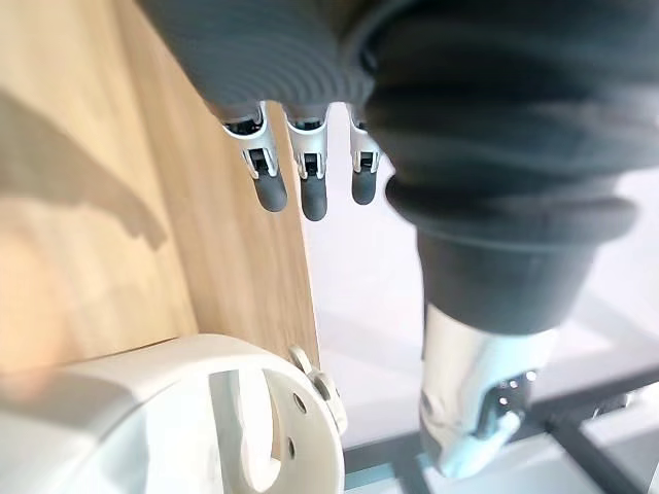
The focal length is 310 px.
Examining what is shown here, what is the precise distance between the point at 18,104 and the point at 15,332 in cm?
5.3

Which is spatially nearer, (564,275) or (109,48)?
(564,275)

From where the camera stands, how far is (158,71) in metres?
0.122

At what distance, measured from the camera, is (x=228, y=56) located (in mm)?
60

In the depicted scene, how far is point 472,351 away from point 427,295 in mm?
14

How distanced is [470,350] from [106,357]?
99 millimetres

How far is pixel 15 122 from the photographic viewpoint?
0.238 feet

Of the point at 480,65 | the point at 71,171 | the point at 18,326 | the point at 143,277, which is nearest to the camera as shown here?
the point at 480,65

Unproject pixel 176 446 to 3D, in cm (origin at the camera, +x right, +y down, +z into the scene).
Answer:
(-6.6, 7.8, 12.6)

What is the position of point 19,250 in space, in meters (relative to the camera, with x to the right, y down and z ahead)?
(-0.070, -0.001, 0.068)

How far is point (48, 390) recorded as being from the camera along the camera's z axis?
71 millimetres

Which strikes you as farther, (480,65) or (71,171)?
(71,171)

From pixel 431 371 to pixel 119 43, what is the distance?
0.482ft

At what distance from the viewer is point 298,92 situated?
0.068 metres

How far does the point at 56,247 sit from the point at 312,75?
7.3 cm

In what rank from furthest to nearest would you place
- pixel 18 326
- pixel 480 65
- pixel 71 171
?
pixel 71 171, pixel 18 326, pixel 480 65

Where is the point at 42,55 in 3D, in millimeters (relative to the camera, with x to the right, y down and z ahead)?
(-76, -51, 79)

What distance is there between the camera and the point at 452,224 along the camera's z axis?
54mm

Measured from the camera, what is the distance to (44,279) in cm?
7.3

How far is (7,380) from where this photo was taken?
0.066m

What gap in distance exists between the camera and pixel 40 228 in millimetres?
72

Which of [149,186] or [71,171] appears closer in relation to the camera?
[71,171]

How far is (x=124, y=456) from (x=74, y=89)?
0.356 ft
